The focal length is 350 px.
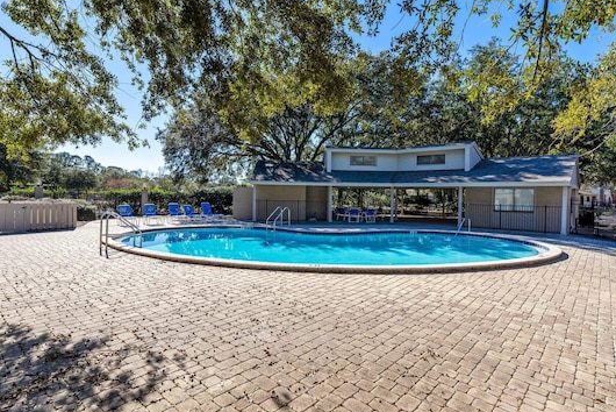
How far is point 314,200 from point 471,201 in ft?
30.0

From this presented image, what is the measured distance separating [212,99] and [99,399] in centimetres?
501

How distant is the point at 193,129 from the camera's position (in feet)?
77.8

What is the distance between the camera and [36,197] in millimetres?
19936

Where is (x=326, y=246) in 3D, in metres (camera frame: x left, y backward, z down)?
(-0.75, -14.37, 1.63)

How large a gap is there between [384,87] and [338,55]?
1242 centimetres

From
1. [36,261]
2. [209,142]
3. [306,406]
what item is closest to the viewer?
[306,406]

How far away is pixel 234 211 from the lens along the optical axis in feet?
71.6

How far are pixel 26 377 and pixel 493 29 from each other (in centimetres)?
734

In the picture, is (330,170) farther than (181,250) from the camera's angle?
Yes

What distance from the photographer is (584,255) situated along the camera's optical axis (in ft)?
32.7

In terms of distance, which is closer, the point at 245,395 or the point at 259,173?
the point at 245,395

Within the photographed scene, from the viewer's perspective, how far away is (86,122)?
807 centimetres

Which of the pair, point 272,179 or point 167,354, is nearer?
point 167,354

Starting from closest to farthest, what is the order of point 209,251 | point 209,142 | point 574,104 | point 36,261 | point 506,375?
1. point 506,375
2. point 574,104
3. point 36,261
4. point 209,251
5. point 209,142

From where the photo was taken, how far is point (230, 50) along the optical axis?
21.6 feet

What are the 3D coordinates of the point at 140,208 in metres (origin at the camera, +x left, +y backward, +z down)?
(11.45, -24.22, 0.18)

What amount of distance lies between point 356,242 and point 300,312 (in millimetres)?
10242

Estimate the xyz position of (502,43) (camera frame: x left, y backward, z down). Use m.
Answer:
(-13.84, -24.47, -11.53)

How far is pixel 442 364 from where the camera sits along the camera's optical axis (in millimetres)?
3498

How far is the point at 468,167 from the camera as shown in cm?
1898

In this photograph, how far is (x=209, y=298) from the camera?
568cm

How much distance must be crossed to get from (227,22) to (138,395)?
5467 millimetres
